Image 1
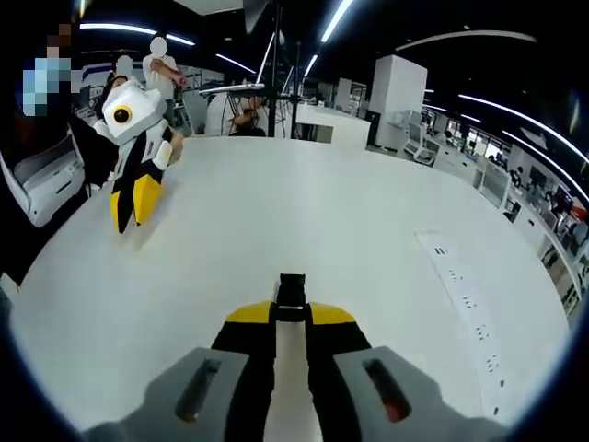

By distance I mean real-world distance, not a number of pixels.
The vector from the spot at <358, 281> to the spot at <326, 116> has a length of 76.5 in.
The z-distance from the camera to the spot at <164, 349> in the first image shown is 3.7 in.
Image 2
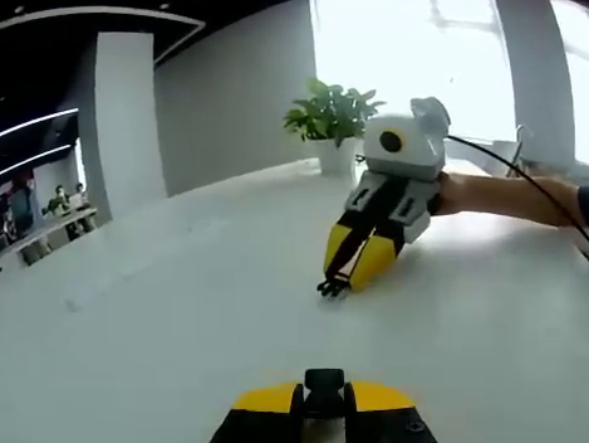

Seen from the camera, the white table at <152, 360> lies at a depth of 6.2 in.
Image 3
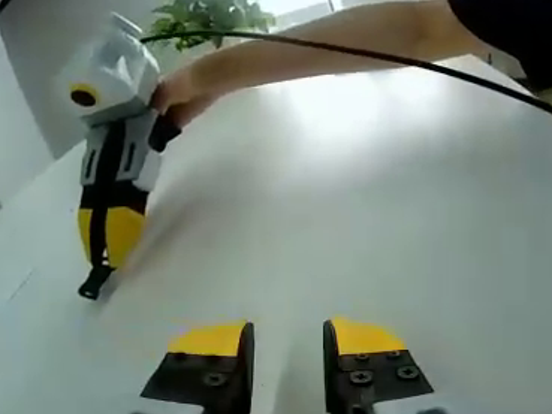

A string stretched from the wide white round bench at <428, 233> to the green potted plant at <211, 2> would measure 32.4 in.
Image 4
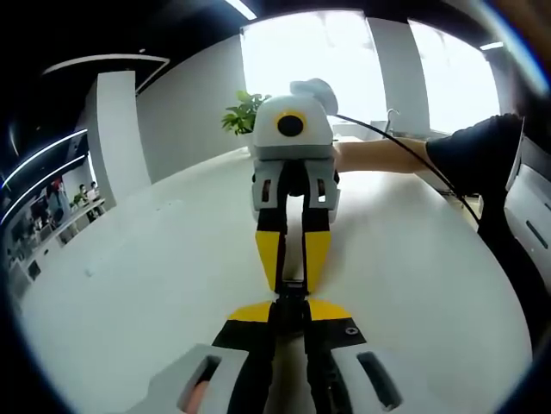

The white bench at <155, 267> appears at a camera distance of 7.4 in.
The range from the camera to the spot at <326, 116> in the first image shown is 68.9 in.
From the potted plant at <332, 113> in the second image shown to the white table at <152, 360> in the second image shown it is 33.9 in.
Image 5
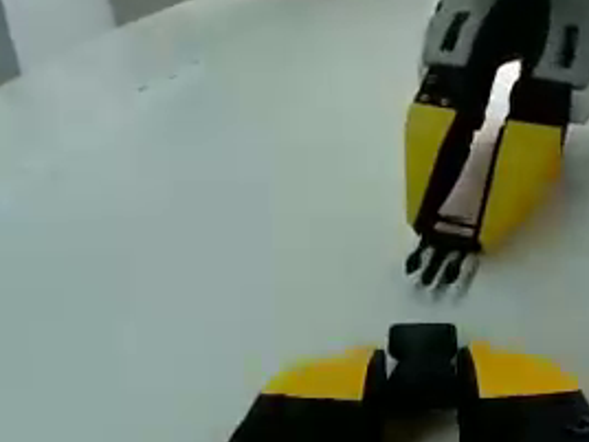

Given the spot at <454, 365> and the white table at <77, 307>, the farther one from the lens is the white table at <77, 307>.
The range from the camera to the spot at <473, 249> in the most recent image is 6.3 in.
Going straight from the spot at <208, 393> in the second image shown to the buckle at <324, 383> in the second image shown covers 2.9 in.
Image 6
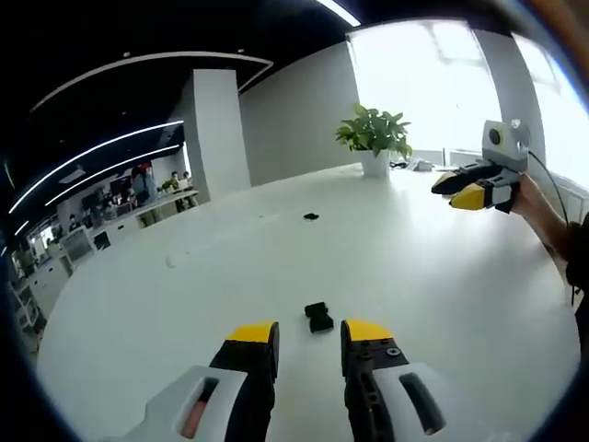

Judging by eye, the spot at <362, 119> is 29.9 in from the camera.
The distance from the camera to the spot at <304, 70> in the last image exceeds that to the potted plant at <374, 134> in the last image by 64.0 in.
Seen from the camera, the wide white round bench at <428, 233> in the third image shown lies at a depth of 7.0 in.
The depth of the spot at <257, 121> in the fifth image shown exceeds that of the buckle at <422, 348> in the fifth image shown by 7.6 in.
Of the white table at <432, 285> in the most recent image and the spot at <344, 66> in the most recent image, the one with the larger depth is the spot at <344, 66> in the most recent image.
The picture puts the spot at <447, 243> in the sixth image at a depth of 9.4 in.
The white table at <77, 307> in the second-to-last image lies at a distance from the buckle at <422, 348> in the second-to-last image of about 6.1 in.
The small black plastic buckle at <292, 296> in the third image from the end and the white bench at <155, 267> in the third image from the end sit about 7.1 in from each other.
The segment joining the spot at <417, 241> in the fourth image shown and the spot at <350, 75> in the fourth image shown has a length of 101.2 in.
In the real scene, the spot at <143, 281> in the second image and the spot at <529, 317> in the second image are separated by 15.7 in, point to point.
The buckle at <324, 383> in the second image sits 4.4 in from the camera.
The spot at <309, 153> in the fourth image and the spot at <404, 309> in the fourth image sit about 6.2 in from each other.
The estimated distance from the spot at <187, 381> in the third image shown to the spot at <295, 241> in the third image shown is 5.7 in.
